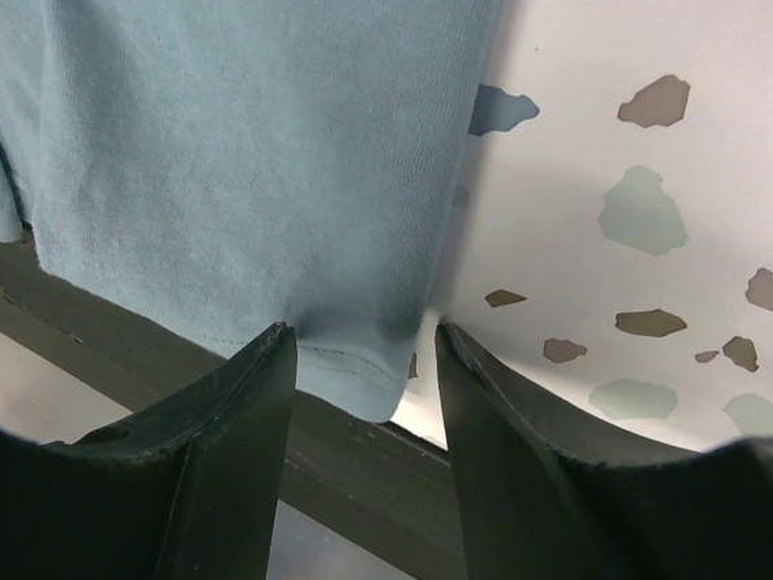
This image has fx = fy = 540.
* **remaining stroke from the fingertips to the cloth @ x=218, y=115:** 2.9 cm.
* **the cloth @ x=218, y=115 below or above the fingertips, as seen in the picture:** Above.
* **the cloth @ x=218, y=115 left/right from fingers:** 3.5 cm left.
